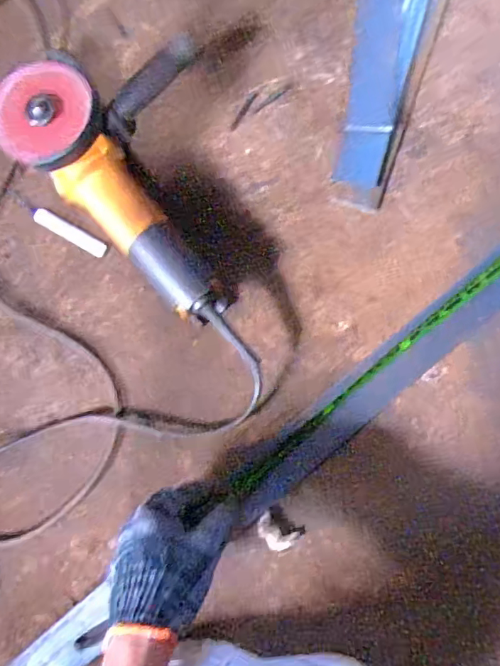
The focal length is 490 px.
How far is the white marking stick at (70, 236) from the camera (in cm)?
53.6
